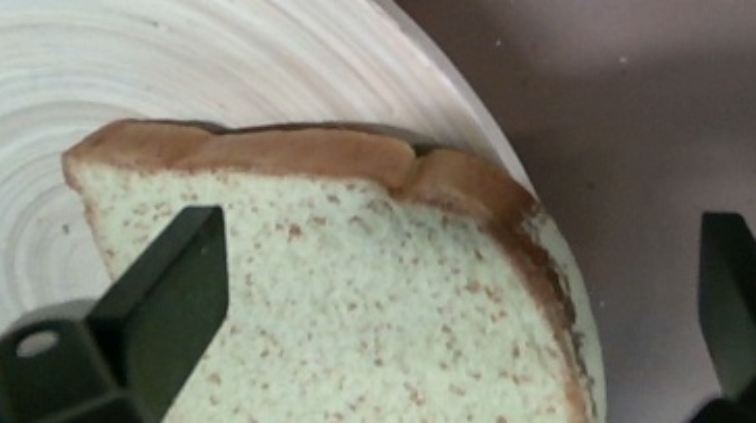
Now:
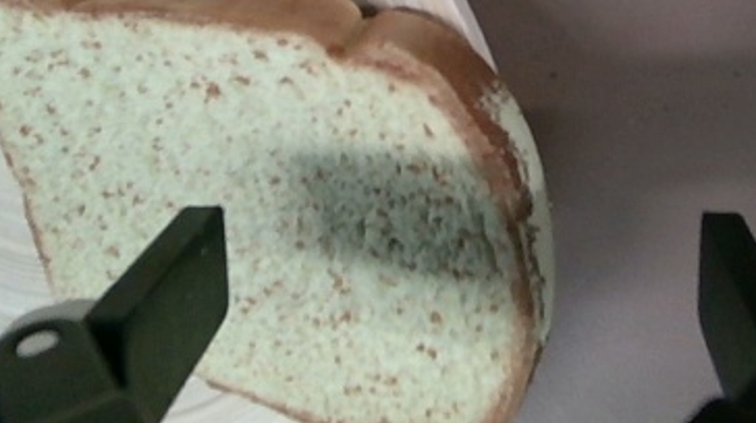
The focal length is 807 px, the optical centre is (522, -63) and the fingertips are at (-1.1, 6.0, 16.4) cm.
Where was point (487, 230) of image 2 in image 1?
[537, 339]
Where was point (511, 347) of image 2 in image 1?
out of view
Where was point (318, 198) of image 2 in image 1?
[391, 319]
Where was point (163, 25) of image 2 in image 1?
[249, 178]
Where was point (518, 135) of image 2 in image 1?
[557, 252]
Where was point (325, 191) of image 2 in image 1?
[396, 313]
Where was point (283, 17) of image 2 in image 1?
[349, 164]
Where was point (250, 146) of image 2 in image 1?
[329, 277]
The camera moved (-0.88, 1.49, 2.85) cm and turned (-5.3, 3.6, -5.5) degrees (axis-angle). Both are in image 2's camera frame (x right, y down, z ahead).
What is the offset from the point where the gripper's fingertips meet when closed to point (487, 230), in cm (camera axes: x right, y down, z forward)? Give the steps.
Match in image 1: (537, 339)
Lens distortion: small
Corrected for the turn = (537, 339) rotated by (5.3, -3.6, 5.5) degrees = (453, 248)
Shift in x = 453 - 487 = -34 px
Pixels from centre = 453 - 522 = -69 px
Depth = (focal length · move right - pixels from centre · move ahead) / shift = (807 · (-0.88) - (-69) · 2.85) / (-34) = (-710.16 - (-196.65)) / (-34) = -513.51 / (-34) = 15.1 cm
Right of the camera = (x - centre x) · depth / focal length = (487 - 522) · 15.1 / 807 = -0.7 cm
Down from the camera = (y - centre y) · depth / focal length = (230 - (-63)) · 15.1 / 807 = 5.5 cm
Offset = (right, down, depth) - fingertips = (-0.7, 5.5, 15.1) - (-1.1, 6.0, 16.4) = (0.4, -0.5, -1.3) cm
Is that point where the fingertips would close? yes
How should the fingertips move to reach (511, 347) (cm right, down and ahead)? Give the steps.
Match in image 1: out of view, so can't triangulate
Depth by eye ≈ 16.2 cm
Right of the camera = (x - centre x) · depth / focal length = (511 - 522) · 16.2 / 807 = -0.2 cm
Down from the camera = (y - centre y) · depth / focal length = (347 - (-63)) · 16.2 / 807 = 8.2 cm
Offset = (right, down, depth) - fingertips = (-0.2, 8.2, 16.2) - (-1.1, 6.0, 16.4) = (0.9, 2.2, -0.2) cm
Is that point where the fingertips would close? no
